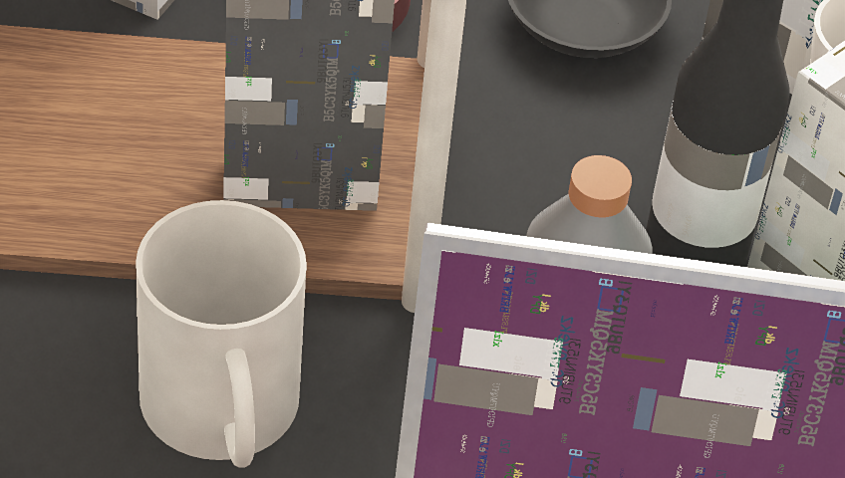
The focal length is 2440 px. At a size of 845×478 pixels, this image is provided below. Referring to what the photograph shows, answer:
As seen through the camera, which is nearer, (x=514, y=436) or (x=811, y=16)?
(x=514, y=436)

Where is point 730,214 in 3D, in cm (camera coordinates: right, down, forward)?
(16.9, -1.3, 133.8)

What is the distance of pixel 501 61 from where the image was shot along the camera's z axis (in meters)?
1.501

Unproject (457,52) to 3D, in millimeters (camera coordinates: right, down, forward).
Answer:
(18, -93, 1216)

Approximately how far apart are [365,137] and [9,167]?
21.1 centimetres

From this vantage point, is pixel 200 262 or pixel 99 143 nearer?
pixel 200 262

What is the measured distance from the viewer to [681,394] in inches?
45.45

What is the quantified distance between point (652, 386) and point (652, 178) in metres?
0.310

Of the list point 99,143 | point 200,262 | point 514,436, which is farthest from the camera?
point 99,143

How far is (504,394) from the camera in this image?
3.826 ft

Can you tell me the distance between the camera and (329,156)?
1.359m

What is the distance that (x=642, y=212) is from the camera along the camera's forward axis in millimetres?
1426

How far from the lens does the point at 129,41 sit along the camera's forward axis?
1.471 metres

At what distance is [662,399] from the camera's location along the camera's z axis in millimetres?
1158

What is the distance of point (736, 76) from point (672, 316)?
0.193m

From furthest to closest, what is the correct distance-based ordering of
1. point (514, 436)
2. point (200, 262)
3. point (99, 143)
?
point (99, 143) > point (200, 262) > point (514, 436)

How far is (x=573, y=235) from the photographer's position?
122.0cm

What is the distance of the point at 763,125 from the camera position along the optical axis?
1.290 meters

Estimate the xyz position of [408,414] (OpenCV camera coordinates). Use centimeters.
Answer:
(-0.7, 8.5, 118.1)

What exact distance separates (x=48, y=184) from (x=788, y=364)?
1.535 ft

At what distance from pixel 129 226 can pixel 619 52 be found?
0.322m

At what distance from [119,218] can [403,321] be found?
17.1 centimetres

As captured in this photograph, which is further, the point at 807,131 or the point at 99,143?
the point at 99,143
